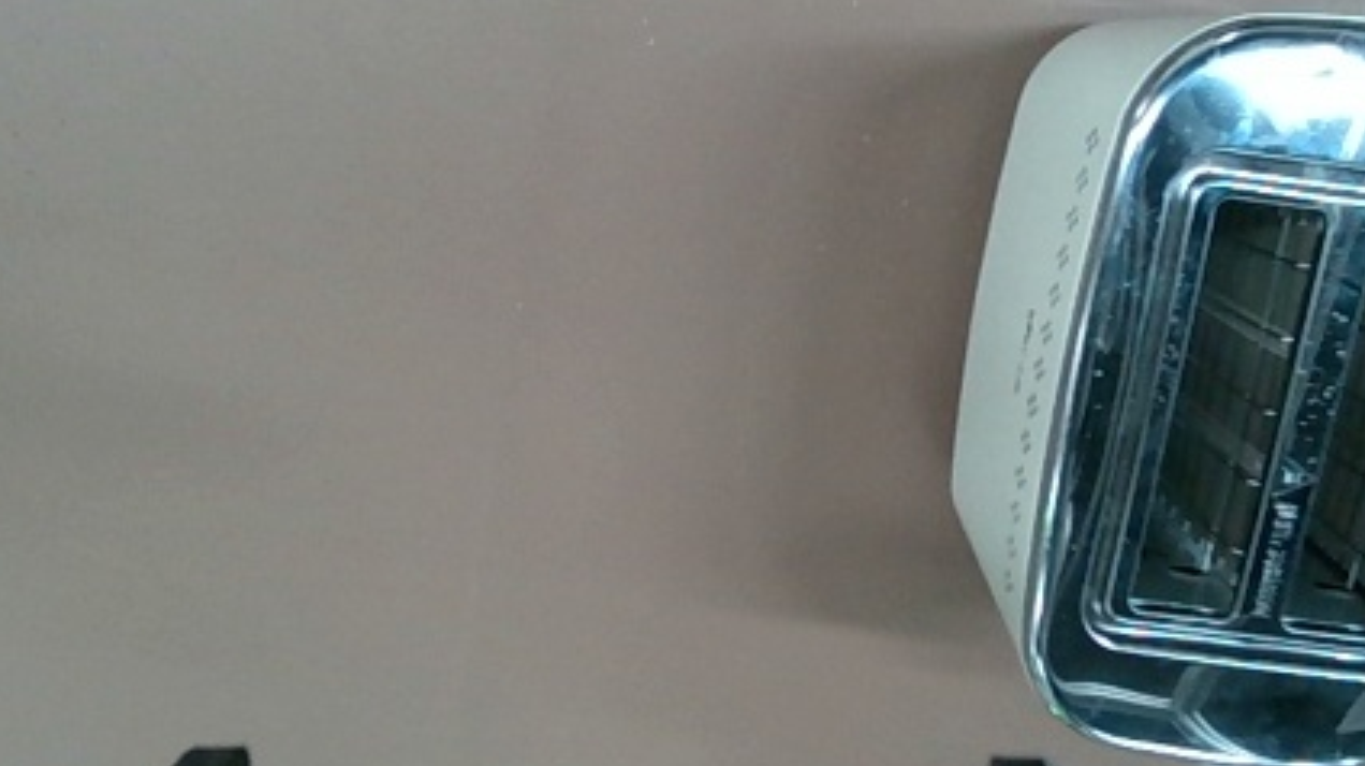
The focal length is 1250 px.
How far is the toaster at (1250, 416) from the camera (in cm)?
41.3
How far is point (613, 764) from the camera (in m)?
0.638
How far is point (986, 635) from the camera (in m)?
0.616
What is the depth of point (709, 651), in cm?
62.2
